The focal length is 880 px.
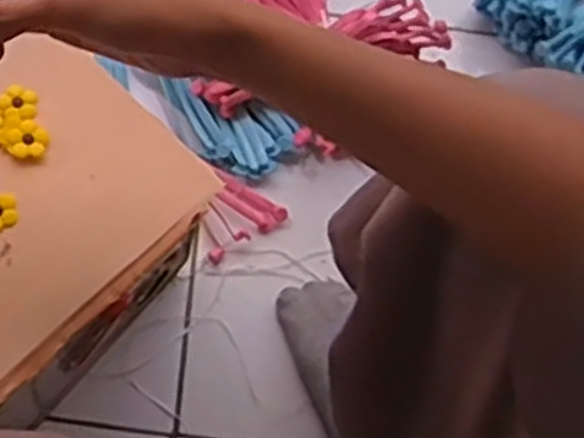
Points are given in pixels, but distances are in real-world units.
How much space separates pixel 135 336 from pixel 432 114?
42.5 cm

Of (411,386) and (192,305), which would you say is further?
(192,305)

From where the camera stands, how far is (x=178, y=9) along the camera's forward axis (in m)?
0.361

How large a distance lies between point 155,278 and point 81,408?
0.126 meters

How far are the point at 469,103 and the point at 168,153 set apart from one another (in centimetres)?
20.2

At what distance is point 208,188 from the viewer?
0.507m

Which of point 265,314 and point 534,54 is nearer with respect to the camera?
point 265,314

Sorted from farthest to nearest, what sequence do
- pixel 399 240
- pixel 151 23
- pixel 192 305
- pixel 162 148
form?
pixel 192 305
pixel 162 148
pixel 399 240
pixel 151 23

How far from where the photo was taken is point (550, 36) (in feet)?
2.654

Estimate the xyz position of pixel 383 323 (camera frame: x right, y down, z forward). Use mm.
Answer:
(42, 49, 444)

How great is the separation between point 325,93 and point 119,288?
18.3 centimetres

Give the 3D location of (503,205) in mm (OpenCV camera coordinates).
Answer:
(83, -6, 377)

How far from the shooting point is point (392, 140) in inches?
14.85

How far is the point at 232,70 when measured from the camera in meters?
0.376

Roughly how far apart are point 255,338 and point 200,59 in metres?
0.392

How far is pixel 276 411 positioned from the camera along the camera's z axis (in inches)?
27.97

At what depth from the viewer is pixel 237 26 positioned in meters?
0.363

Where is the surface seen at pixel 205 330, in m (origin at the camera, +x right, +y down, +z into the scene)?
(-0.072, 0.090, 0.729)

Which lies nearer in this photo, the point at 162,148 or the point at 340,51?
the point at 340,51

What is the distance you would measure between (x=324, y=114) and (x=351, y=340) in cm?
13.0

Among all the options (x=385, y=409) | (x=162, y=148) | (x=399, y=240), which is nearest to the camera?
(x=399, y=240)

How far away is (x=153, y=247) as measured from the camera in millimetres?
495

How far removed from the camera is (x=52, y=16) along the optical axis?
36.0cm
